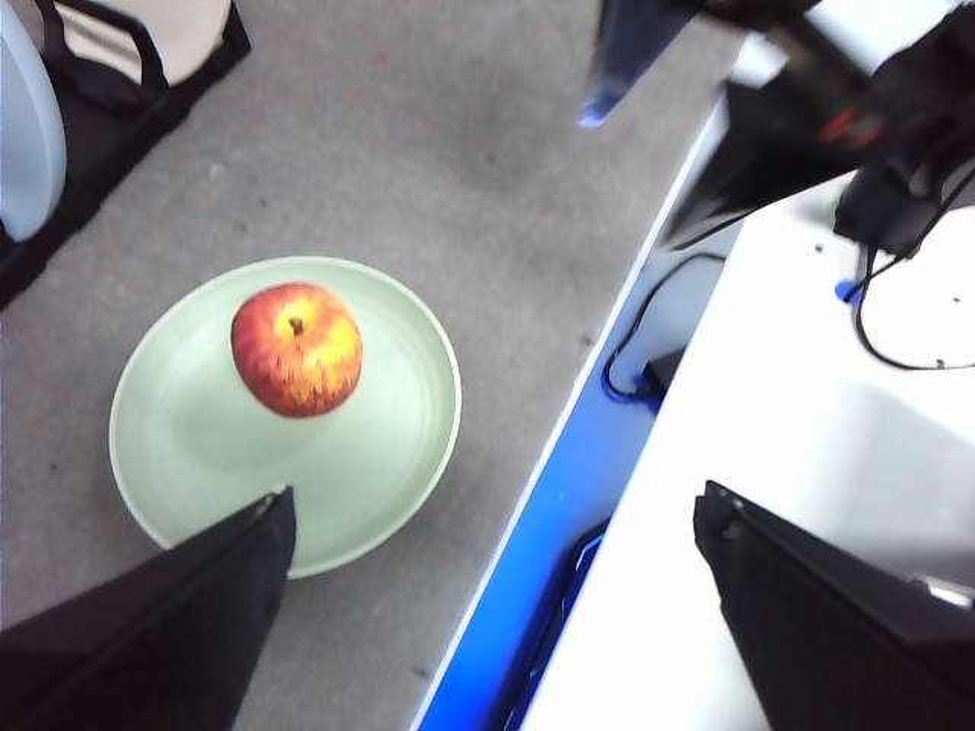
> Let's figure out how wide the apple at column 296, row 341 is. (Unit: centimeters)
Looks like 6.0 centimeters.
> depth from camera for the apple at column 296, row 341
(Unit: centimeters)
Somewhere near 32.7 centimeters.
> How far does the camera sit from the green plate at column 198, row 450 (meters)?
It's roughly 0.410 meters from the lens.
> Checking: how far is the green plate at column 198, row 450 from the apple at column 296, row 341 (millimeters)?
I get 132 millimeters.
